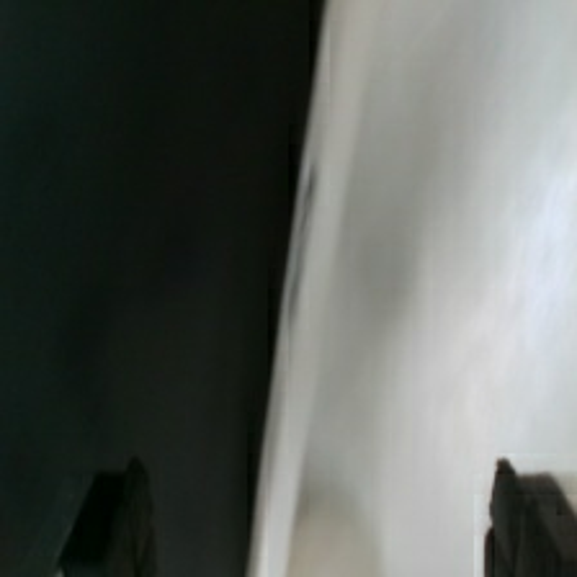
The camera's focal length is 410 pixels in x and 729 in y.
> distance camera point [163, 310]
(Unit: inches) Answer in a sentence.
Relative to the camera, point [163, 310] sits at a depth of 4.6 inches.
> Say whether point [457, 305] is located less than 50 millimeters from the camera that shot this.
no
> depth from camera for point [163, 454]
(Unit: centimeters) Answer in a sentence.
From the lens, point [163, 454] is about 12.4 centimeters away.
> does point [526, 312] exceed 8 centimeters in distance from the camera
yes
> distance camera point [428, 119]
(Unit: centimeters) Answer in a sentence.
The camera is separated from point [428, 119] by 11.1 centimeters.
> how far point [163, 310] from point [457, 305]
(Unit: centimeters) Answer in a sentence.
The actual distance between point [163, 310] and point [457, 305] is close to 8.6 centimeters.
